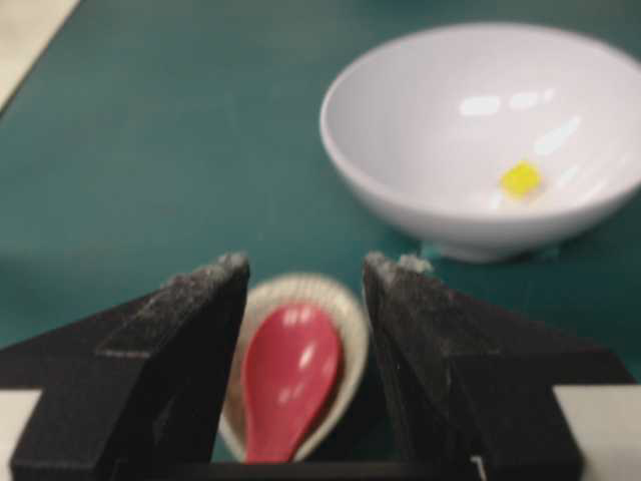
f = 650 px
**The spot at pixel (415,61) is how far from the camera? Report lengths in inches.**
roughly 13.9 inches

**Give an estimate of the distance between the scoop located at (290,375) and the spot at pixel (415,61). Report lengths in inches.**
roughly 7.5 inches

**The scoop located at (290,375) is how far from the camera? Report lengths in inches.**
roughly 10.1 inches

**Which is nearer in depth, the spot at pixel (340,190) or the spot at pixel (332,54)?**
the spot at pixel (340,190)

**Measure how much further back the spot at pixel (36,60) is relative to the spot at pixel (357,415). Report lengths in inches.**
roughly 10.8 inches

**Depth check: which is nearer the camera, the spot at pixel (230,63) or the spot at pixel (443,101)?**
the spot at pixel (443,101)

